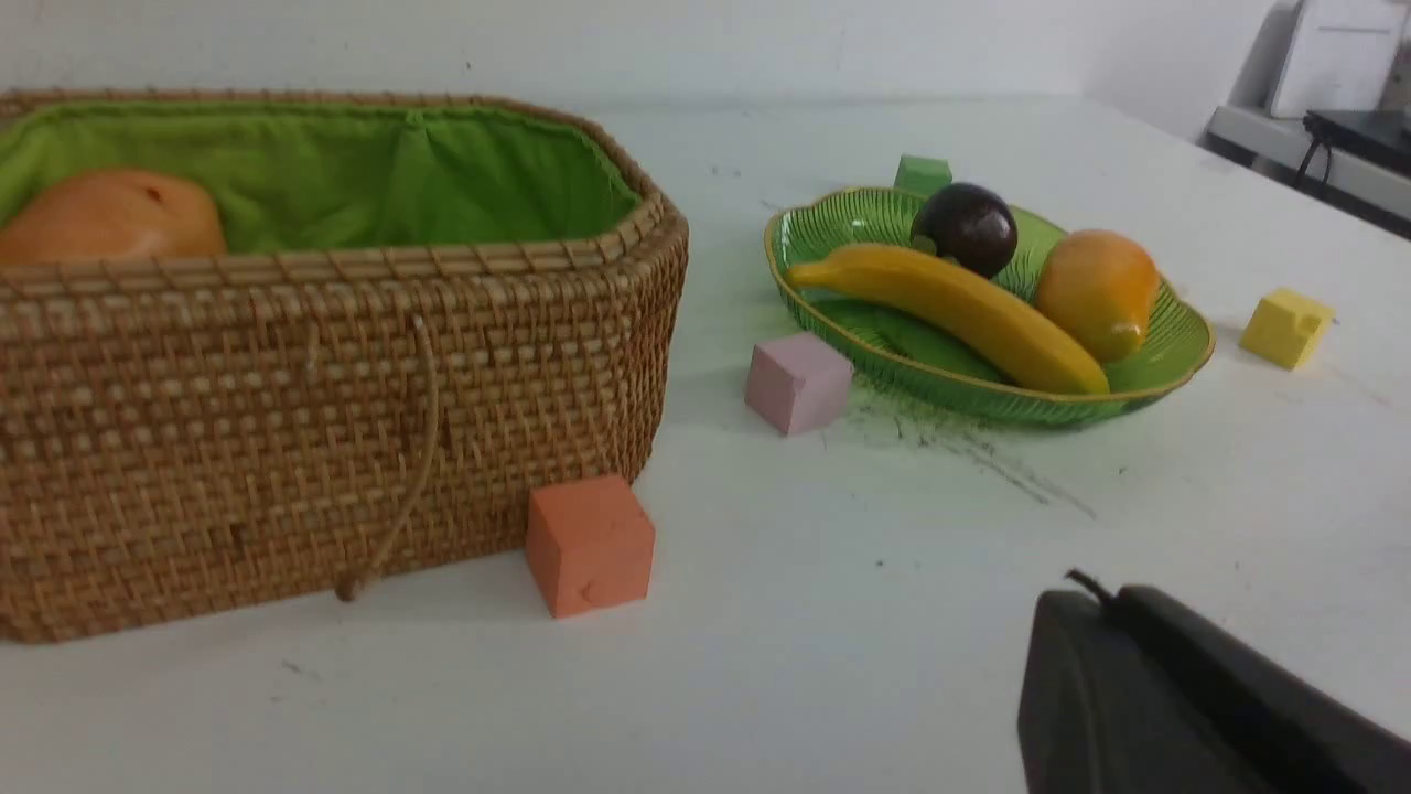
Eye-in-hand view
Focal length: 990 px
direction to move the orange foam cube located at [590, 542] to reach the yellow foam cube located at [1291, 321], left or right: right
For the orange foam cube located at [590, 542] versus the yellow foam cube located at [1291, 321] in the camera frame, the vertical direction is down.
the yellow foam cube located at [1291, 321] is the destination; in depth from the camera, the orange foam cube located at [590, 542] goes farther
